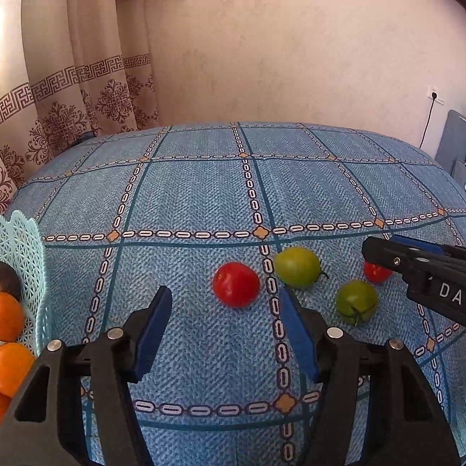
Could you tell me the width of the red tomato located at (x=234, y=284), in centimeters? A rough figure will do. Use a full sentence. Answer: Side to side, the width of the red tomato located at (x=234, y=284) is about 3 cm.
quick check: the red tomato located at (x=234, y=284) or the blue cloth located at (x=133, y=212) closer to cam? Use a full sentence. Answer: In the depth comparison of the red tomato located at (x=234, y=284) and the blue cloth located at (x=133, y=212), the closer one is the red tomato.
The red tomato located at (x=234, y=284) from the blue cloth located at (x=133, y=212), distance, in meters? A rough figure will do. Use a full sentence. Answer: The estimated distance from the blue cloth located at (x=133, y=212) to the red tomato located at (x=234, y=284) is 0.12 m.
